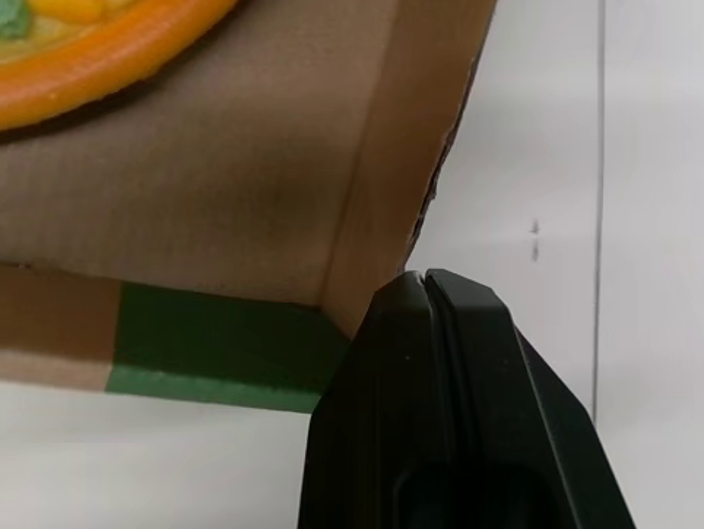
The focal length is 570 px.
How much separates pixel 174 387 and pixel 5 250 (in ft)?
0.183

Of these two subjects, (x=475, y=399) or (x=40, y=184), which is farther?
(x=40, y=184)

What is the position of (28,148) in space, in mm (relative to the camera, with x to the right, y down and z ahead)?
(-66, -24, 118)

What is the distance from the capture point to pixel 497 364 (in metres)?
0.067

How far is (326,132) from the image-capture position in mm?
134

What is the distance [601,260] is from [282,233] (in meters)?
0.093

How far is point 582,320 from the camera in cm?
16.6

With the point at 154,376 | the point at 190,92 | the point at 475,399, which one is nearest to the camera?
the point at 475,399

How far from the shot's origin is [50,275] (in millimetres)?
120

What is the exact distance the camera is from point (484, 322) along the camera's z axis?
73 millimetres

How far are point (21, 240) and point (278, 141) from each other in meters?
0.057

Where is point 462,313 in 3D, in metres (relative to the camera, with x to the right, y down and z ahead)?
(0.014, 0.006, 0.074)

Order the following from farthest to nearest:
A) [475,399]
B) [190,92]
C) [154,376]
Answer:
[190,92] → [154,376] → [475,399]

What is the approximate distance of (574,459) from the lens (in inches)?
2.37

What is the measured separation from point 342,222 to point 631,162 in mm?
89

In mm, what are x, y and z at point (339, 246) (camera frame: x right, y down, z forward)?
(-3, -5, 140)

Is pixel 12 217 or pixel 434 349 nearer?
pixel 434 349

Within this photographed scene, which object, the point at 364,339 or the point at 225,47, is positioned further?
the point at 225,47

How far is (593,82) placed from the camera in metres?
0.152

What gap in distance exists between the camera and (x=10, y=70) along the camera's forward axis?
0.104 m

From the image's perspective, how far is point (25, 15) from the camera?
0.104m

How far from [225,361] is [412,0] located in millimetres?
89

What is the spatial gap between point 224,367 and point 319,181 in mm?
55
